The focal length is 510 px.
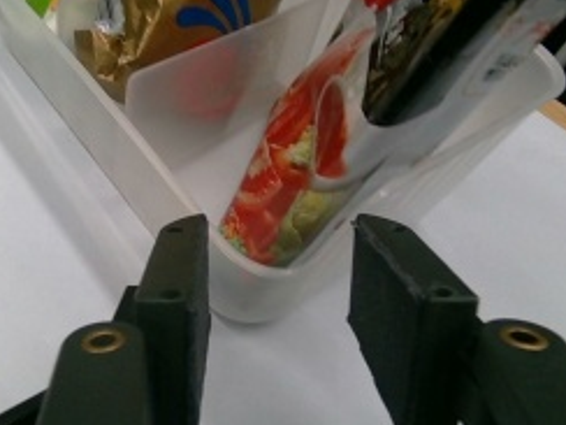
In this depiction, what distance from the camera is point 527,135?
34.0 cm

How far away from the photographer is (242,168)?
246 mm

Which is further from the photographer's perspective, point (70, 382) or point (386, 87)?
point (386, 87)

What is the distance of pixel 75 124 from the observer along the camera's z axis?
0.715 feet

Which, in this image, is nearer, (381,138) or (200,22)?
(381,138)

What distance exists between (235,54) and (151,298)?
0.16m

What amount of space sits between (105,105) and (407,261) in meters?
0.13

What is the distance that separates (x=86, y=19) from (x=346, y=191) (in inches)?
5.17

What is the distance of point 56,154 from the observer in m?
0.22

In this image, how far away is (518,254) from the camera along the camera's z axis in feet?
0.87

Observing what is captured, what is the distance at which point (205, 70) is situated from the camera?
20.1 cm

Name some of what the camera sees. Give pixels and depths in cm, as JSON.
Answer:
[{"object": "divider", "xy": [221, 87], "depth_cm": 21.7}]

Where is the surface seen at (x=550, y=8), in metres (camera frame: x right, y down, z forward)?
(0.051, -0.039, 0.102)

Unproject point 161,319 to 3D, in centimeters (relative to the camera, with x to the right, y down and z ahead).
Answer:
(-1.8, 1.6, 7.2)

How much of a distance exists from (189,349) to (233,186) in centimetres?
16.7

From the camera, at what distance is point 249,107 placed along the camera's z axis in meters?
0.25

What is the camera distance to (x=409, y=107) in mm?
111
